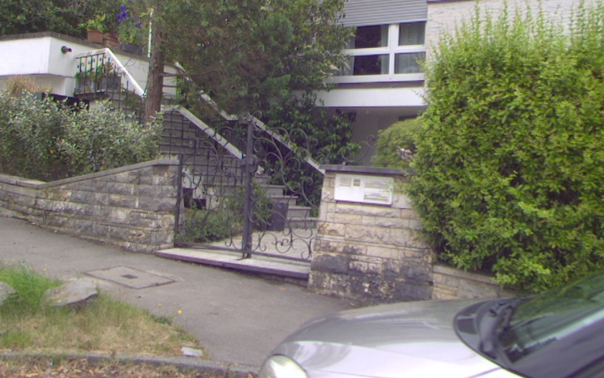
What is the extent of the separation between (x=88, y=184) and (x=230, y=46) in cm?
270

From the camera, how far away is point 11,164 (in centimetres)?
1018

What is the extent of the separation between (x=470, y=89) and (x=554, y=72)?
68cm

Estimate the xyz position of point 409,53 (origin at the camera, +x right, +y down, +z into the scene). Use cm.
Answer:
(207, -253, 1214)

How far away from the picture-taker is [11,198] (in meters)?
9.26

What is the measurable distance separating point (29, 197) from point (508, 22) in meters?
6.92

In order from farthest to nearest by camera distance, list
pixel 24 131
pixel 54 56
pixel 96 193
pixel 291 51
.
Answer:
1. pixel 54 56
2. pixel 291 51
3. pixel 24 131
4. pixel 96 193

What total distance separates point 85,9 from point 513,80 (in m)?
18.1

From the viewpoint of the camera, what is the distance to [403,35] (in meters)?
12.5

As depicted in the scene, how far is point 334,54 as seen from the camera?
12510 mm

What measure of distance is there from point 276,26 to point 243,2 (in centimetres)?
60

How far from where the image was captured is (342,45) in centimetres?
1262

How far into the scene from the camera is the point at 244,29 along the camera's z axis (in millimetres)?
9521

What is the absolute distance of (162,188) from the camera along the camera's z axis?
789 centimetres

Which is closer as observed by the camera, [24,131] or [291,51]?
[24,131]

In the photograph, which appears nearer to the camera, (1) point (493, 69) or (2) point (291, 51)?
(1) point (493, 69)

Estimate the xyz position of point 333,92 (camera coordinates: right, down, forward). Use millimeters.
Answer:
(629, -1863, 12710)

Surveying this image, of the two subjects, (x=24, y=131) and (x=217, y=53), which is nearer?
(x=217, y=53)

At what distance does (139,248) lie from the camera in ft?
25.8

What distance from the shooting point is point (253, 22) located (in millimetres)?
9635

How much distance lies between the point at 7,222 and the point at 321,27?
6.31 m

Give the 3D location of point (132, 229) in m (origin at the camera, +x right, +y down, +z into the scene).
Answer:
(-2.12, 0.49, 7.96)

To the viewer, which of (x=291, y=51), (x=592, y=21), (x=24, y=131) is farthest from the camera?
(x=291, y=51)
